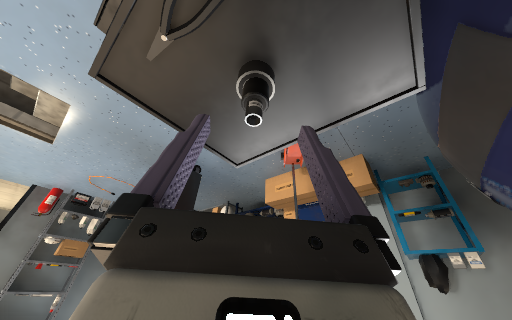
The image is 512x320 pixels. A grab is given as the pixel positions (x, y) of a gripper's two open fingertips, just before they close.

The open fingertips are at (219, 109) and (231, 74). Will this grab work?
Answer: No

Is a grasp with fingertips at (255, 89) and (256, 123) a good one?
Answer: Yes

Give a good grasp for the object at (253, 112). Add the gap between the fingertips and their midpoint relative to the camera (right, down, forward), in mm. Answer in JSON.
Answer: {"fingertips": [[236, 104], [273, 106]], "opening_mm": 62, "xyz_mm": [-2, -89, 298]}

